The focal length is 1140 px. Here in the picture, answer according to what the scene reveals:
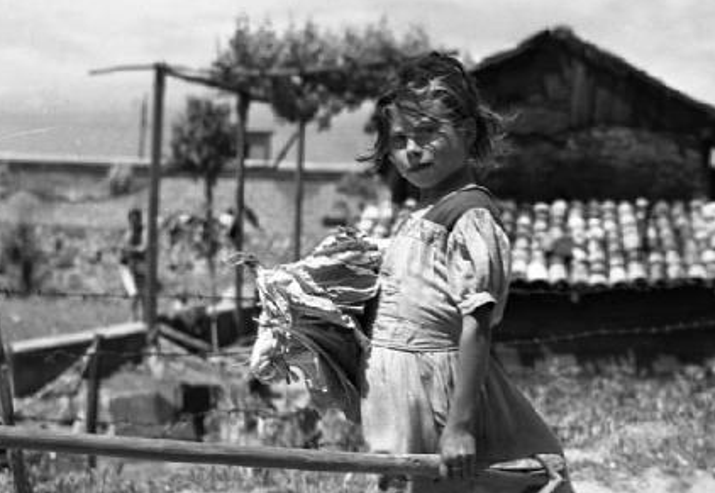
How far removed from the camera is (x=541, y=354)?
33.4 ft

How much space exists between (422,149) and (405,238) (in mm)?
240

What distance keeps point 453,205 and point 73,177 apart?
66.3 ft

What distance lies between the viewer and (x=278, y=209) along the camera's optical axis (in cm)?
2128

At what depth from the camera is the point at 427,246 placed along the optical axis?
3.01 metres

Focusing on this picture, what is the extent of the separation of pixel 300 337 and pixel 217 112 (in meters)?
19.1

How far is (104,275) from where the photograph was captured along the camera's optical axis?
21779 mm

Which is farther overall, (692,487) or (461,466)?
(692,487)

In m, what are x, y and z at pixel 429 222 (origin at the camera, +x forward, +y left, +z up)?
(3.03, -0.19, 0.06)

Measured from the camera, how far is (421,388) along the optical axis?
294 cm

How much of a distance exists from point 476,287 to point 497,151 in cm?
53

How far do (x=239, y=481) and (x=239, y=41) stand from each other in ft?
43.3

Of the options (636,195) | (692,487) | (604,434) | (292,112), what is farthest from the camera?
(292,112)

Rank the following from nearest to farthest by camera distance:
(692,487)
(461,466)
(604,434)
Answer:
1. (461,466)
2. (692,487)
3. (604,434)

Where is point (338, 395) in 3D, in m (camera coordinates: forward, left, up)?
(3.15, 0.05, -0.41)

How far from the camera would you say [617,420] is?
681cm

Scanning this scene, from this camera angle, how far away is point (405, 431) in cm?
292

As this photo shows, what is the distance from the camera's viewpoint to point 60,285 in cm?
2177

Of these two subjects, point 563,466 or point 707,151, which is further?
point 707,151

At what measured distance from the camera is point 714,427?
20.9 feet

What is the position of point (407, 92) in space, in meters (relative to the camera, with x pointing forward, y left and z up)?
(3.05, -0.13, 0.41)

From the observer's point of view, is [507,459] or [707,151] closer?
[507,459]

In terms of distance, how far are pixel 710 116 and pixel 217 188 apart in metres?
12.6
